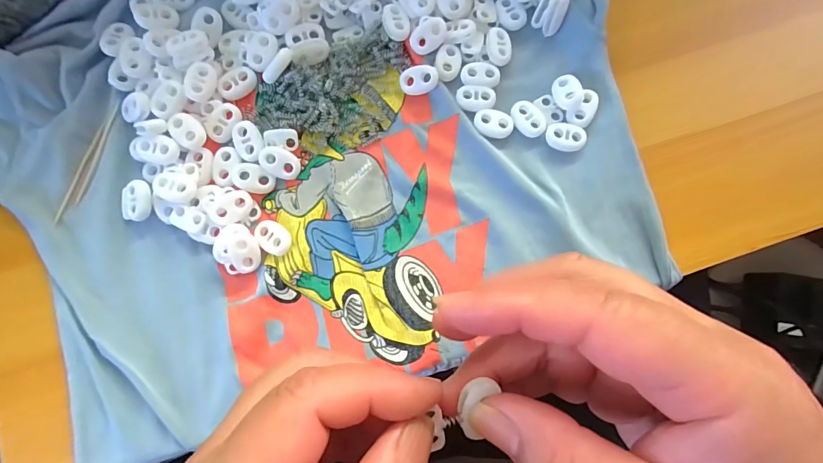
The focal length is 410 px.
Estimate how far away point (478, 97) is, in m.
0.23
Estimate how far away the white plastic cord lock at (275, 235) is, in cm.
21.5
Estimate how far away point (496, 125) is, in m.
0.23
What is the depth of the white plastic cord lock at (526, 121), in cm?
23.0
